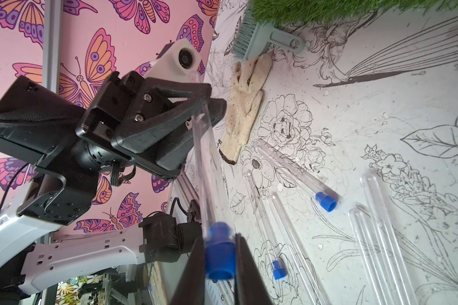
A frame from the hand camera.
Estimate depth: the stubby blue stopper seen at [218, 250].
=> 83mm
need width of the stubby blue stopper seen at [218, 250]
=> 12mm
